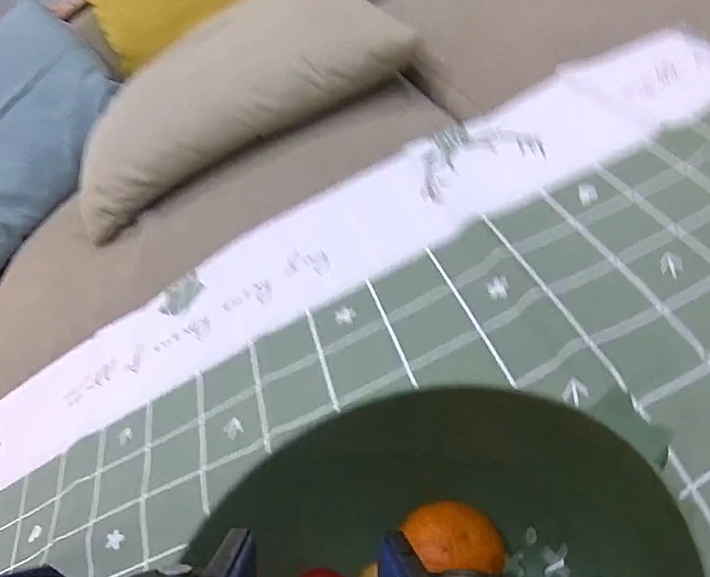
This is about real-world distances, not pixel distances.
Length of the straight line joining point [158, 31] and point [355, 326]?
810 mm
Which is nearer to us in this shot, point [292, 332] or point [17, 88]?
Point [292, 332]
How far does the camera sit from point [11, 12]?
996 mm
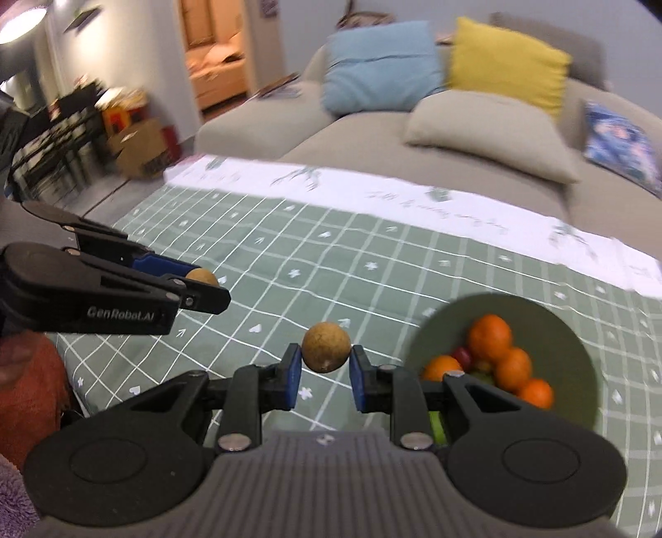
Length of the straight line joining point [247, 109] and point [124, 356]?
830 mm
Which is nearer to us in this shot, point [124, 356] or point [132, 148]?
Point [124, 356]
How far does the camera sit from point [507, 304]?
274 mm
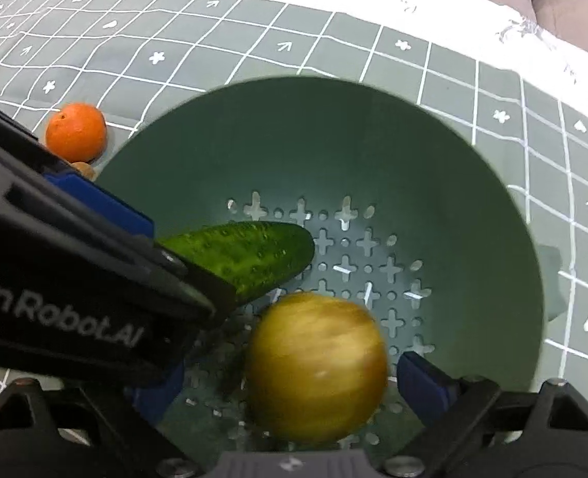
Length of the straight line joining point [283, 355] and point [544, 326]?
102 mm
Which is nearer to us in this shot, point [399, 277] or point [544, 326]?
Point [544, 326]
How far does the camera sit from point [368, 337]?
137 mm
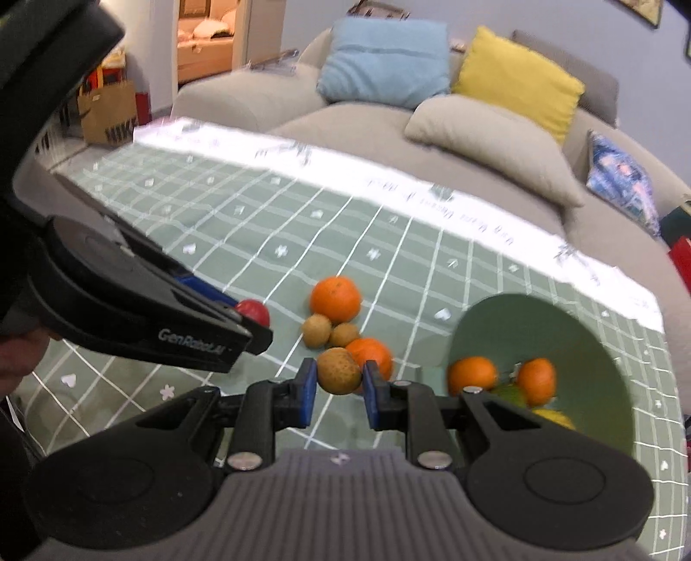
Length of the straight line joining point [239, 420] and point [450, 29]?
1485 mm
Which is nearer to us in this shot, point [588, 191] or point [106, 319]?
Point [106, 319]
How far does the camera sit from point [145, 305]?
72 mm
